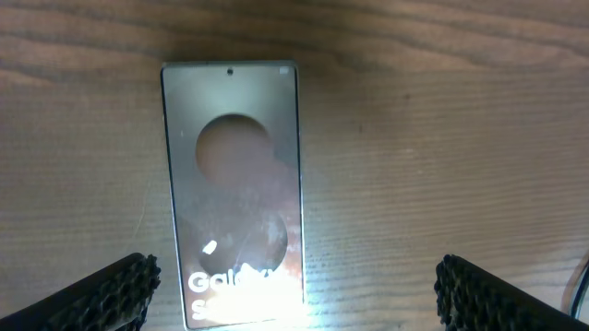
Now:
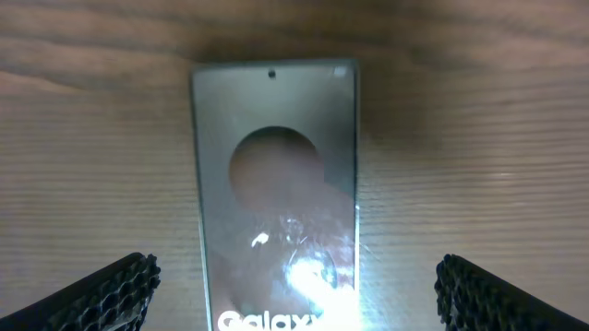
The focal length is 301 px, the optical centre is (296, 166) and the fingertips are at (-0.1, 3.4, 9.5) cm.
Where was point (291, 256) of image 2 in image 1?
[250, 221]
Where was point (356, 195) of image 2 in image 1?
[300, 168]
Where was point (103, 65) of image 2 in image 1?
[77, 62]
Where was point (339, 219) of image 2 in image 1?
[287, 188]
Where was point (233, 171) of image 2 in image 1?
[198, 152]
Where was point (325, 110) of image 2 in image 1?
[273, 100]
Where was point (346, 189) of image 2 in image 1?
[292, 164]
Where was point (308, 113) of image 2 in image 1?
[260, 103]
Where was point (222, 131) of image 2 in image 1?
[189, 118]
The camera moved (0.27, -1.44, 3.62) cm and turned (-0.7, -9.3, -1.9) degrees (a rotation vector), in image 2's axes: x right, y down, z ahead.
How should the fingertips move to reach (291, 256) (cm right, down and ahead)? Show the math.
Match in image 1: (250, 221)
Lens distortion: small
Without the rotation = (250, 221) rotated by (0.7, 9.3, 1.9) degrees = (298, 216)
Parallax in y = 216 - 256 = -40 px
Pixels from centre = 216 - 166 = 50 px
Depth = (focal length × move down - pixels from centre × move ahead) / parallax = (301 × (-1.44) - 50 × 3.62) / (-40) = (-433.44 - 181) / (-40) = -614.44 / (-40) = 15.4 cm
Right of the camera = (x - centre x) × depth / focal length = (291 - 296) × 15.4 / 301 = -0.3 cm
Down from the camera = (y - centre y) × depth / focal length = (256 - 166) × 15.4 / 301 = 4.6 cm
From the fingertips = (right, down, depth) - fingertips = (-0.3, 4.6, 15.4) - (-0.1, 3.4, 9.5) = (-0.2, 1.2, 5.9) cm
Between the fingers? no
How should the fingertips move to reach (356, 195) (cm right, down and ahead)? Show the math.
Match in image 1: (300, 168)
Lens distortion: small
Without the rotation = (300, 168) rotated by (0.7, 9.3, 1.9) degrees = (349, 165)
Parallax in y = 165 - 195 = -30 px
Pixels from centre = 165 - 166 = -1 px
Depth = (focal length × move down - pixels from centre × move ahead) / parallax = (301 × (-1.44) - (-1) × 3.62) / (-30) = (-433.44 - (-3.62)) / (-30) = -429.82 / (-30) = 14.3 cm
Right of the camera = (x - centre x) × depth / focal length = (356 - 296) × 14.3 / 301 = 2.9 cm
Down from the camera = (y - centre y) × depth / focal length = (195 - 166) × 14.3 / 301 = 1.4 cm
From the fingertips = (right, down, depth) - fingertips = (2.9, 1.4, 14.3) - (-0.1, 3.4, 9.5) = (3.0, -2.0, 4.8) cm
Between the fingers? no
